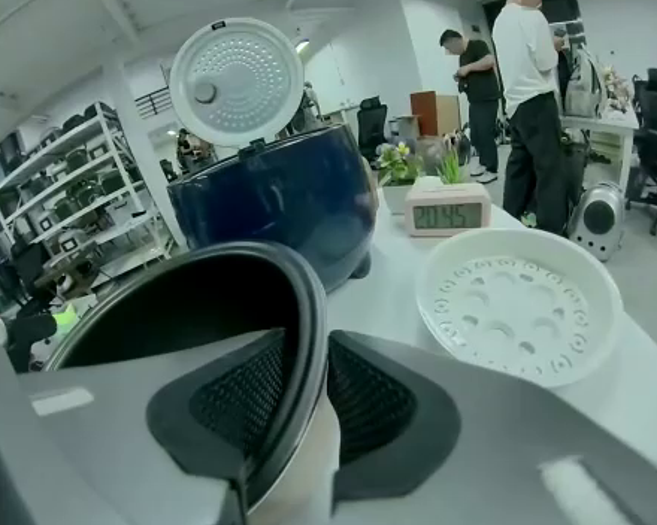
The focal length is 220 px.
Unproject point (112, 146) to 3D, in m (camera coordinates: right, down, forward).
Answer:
(-2.289, -1.131, 1.583)

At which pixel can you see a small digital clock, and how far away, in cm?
(447, 208), 33.0 cm

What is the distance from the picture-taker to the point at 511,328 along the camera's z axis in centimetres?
20.5

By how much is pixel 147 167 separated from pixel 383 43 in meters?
3.813

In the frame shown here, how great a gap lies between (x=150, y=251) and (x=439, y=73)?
460.5cm

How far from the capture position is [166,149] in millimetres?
4375

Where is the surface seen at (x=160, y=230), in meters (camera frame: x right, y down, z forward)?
(-2.281, -0.365, 2.601)

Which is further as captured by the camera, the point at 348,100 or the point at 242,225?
the point at 348,100

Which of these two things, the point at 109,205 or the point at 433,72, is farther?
the point at 433,72

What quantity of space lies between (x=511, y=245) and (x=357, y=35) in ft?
14.167

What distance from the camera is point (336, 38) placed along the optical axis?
2.902 m

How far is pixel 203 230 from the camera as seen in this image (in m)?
0.214

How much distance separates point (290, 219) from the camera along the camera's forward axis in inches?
8.67

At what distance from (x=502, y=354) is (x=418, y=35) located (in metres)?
3.751

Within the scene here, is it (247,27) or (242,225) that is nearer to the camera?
(242,225)

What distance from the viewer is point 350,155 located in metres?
0.244

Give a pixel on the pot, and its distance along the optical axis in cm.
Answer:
[182,325], 17.8 cm

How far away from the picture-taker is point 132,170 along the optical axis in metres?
2.122

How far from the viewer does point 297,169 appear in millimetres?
206
